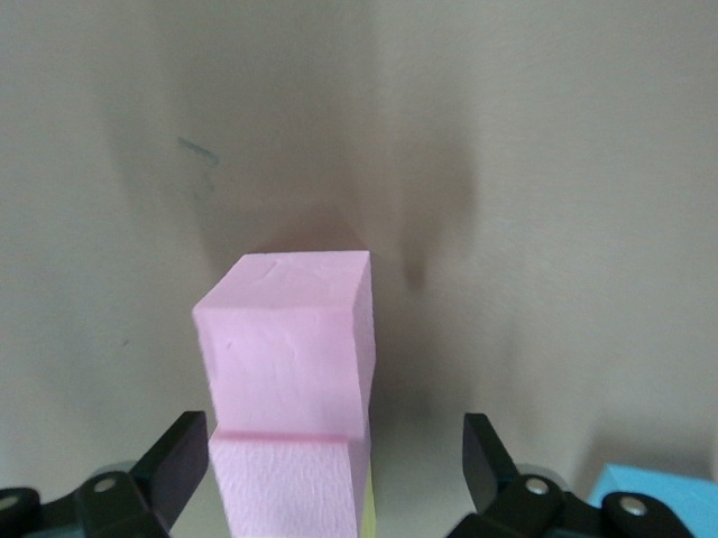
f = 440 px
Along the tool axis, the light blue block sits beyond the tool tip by 57 mm.
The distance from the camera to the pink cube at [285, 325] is 159 mm.
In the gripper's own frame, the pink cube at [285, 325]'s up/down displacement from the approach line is 44 mm up.
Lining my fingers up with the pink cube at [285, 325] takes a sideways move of 18 mm left.
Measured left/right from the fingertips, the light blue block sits 182 mm right.
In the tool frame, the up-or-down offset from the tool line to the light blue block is 60 mm down.
